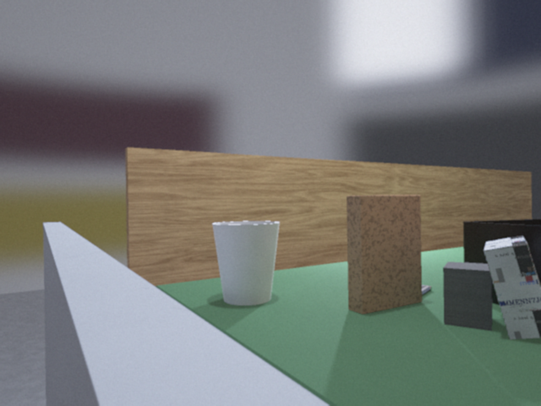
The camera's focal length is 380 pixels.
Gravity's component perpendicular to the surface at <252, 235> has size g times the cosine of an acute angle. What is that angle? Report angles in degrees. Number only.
82

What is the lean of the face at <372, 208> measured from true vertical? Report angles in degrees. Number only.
0

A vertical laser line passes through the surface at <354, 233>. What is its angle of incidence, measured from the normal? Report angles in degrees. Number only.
90

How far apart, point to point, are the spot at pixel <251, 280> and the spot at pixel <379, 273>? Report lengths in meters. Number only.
0.146

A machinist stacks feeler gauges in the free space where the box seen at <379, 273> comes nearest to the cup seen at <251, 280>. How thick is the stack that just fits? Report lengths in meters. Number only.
0.087

